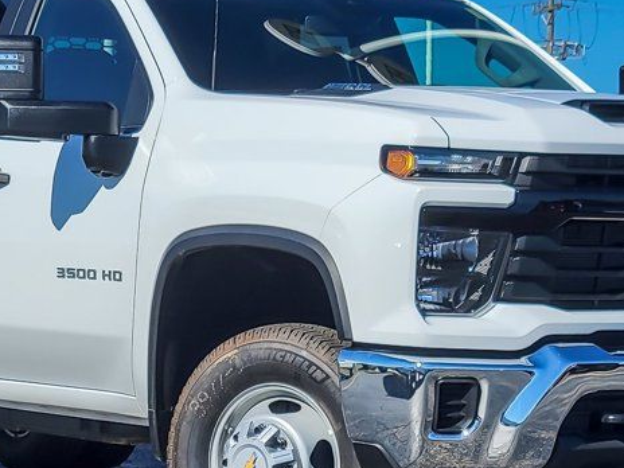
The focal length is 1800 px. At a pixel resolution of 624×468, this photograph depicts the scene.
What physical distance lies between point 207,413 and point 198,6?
155cm

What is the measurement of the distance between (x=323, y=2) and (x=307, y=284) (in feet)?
4.49

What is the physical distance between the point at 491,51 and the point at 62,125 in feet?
5.85

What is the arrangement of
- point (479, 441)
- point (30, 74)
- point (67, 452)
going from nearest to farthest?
point (479, 441), point (30, 74), point (67, 452)

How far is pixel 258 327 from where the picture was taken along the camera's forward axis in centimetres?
526

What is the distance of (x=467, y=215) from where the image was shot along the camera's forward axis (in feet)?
15.2

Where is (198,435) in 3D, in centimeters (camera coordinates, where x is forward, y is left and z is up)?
(519, 33, -58)

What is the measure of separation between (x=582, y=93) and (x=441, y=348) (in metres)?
1.31

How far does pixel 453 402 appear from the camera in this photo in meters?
4.60

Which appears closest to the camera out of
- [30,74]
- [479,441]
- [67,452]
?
[479,441]

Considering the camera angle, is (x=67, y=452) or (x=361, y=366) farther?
(x=67, y=452)

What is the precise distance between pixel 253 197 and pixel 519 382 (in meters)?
0.96

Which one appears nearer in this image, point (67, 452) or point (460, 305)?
point (460, 305)

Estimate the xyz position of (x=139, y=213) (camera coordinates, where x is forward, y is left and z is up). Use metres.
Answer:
(5.45, 0.52, 0.06)

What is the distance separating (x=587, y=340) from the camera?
4668 mm

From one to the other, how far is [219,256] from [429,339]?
918mm

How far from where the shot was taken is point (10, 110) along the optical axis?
5548 millimetres

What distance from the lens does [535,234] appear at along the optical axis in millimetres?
4658

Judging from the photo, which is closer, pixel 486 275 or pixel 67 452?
pixel 486 275

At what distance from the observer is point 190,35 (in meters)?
5.87

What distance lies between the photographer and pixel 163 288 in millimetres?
5359

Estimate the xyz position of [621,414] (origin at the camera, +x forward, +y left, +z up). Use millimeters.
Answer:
(4692, -811, -473)

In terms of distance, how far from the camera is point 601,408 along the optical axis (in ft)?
15.3
